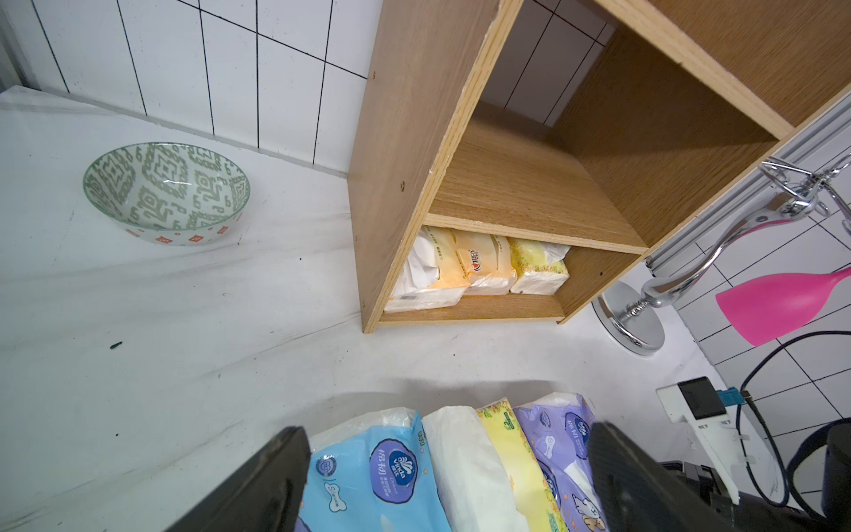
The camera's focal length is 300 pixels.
How far past the fingertips, in the pointing direction, is the light blue pack? I need it in metres. Format: JSON

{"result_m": 0.071}

Project the fingertip-to-patterned bowl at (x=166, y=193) vector onto the approach axis: how long is it? I need it in metres. Format: JSON

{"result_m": 0.250}

Which way is the patterned bowl from the gripper, left or right? Format: JSON

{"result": "left"}

